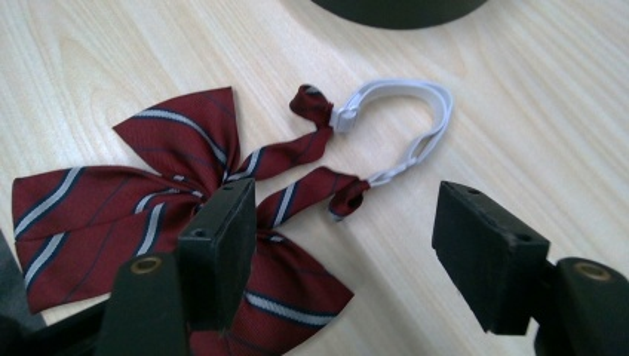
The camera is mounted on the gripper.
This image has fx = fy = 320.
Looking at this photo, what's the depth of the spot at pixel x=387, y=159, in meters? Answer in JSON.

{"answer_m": 0.163}

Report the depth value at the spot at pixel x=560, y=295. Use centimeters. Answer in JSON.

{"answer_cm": 6.0}

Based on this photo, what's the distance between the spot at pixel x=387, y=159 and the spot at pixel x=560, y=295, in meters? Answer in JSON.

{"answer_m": 0.108}

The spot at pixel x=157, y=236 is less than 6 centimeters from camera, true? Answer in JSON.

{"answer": false}

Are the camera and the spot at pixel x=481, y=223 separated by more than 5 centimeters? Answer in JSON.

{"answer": true}

